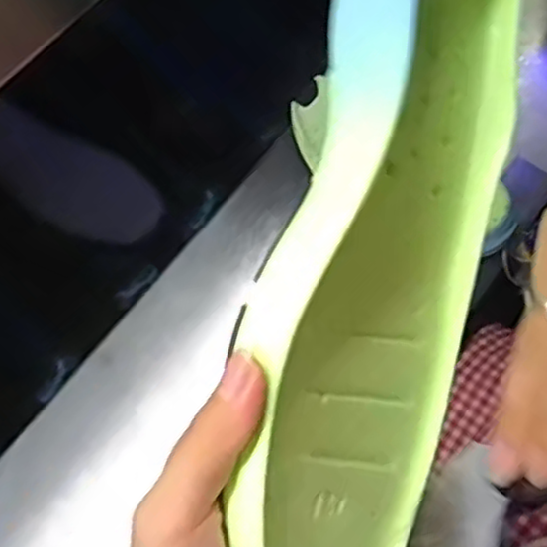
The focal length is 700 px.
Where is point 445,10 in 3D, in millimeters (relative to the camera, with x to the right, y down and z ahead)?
(76, -118, 293)

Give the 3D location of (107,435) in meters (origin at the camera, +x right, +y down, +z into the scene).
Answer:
(-0.124, 0.122, 0.634)

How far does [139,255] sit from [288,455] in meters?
0.489

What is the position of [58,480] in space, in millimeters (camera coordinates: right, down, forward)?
(-157, 152, 630)

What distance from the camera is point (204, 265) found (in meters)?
0.658

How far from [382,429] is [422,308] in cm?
5.1

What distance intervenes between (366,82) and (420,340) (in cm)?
11.4

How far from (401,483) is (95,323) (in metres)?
0.458

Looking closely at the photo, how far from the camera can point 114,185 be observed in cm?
70.3

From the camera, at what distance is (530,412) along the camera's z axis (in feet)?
0.747

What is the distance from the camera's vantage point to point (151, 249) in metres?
0.729

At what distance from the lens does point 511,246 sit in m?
0.600

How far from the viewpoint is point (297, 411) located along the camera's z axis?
0.857 feet

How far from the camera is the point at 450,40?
29.8cm

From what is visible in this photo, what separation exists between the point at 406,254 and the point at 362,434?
0.236 ft

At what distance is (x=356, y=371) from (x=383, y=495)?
0.049 meters

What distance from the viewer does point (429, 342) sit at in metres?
0.307

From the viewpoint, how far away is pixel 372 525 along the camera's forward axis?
0.939 ft
